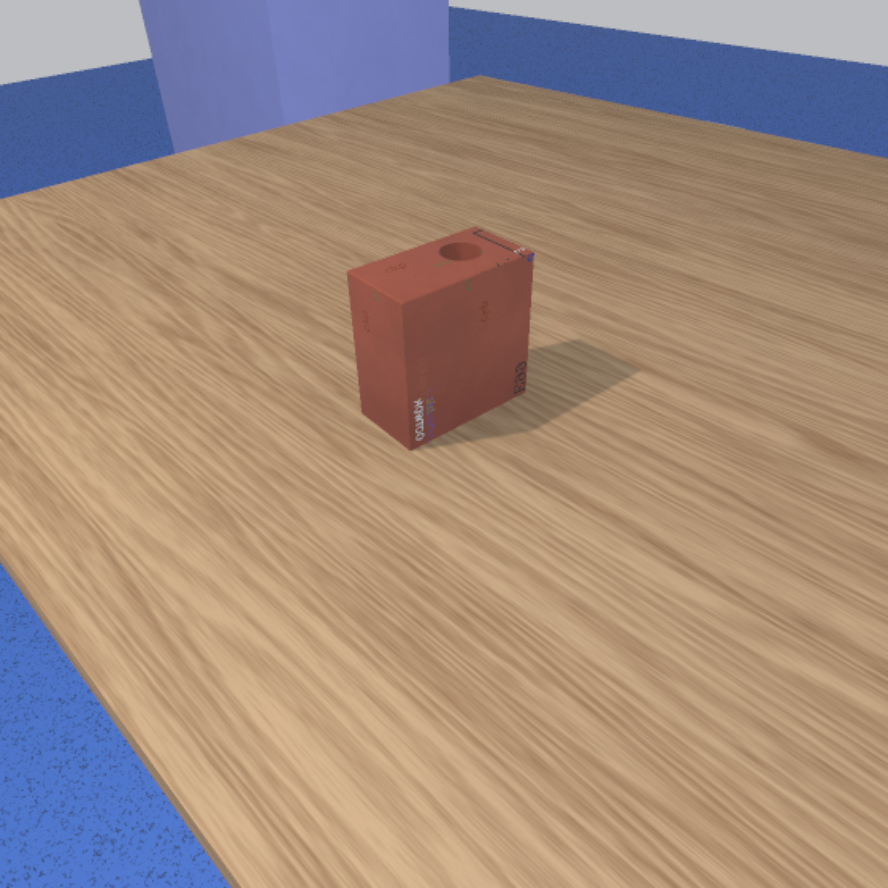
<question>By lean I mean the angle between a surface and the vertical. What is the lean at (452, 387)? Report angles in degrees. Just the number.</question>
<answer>0</answer>
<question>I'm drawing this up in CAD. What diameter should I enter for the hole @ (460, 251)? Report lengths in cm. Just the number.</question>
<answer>1.7</answer>
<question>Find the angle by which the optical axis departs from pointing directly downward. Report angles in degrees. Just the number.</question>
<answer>52</answer>
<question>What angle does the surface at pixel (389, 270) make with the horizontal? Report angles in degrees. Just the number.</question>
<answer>0</answer>
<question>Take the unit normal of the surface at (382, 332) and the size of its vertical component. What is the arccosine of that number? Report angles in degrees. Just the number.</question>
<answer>90</answer>
